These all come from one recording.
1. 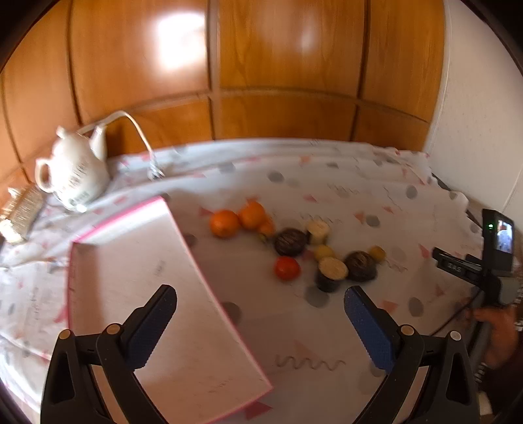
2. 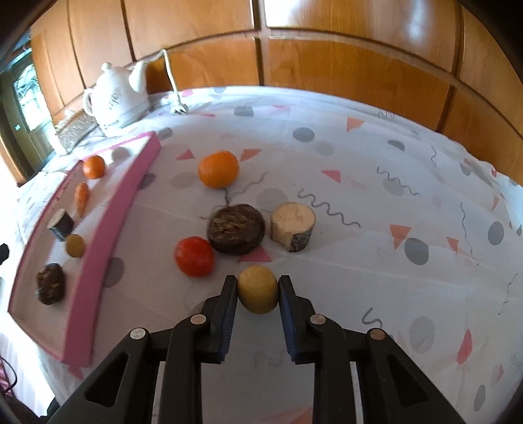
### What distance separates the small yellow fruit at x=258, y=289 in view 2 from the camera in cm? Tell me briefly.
Approximately 10.6 centimeters.

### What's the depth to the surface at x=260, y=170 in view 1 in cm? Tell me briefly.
Close to 39.0 centimeters.

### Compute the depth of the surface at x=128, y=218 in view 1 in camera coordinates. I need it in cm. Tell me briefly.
27.2 centimeters or so.

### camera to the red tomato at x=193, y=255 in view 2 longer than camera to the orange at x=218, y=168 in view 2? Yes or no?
no

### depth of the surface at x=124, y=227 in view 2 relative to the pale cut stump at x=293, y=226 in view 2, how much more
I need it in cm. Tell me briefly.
3.2 centimeters more distance.

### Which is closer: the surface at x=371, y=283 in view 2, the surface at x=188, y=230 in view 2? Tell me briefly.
I'd say the surface at x=371, y=283 in view 2.

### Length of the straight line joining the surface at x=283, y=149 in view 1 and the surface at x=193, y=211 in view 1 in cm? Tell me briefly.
26.6 centimeters

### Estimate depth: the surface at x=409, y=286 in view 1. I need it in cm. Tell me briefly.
I'd say 21.7 centimeters.

